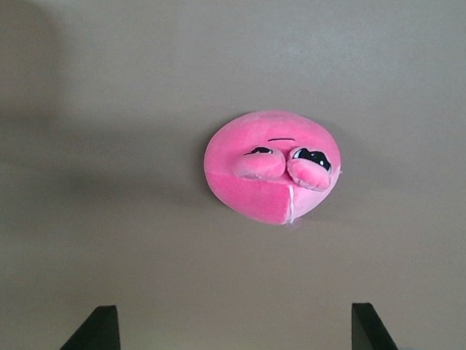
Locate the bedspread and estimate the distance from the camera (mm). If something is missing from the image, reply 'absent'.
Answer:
absent
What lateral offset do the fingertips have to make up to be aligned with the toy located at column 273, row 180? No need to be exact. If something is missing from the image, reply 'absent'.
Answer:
right 28mm
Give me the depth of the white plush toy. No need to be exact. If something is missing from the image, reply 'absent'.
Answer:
absent
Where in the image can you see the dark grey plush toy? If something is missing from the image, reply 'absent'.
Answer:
absent
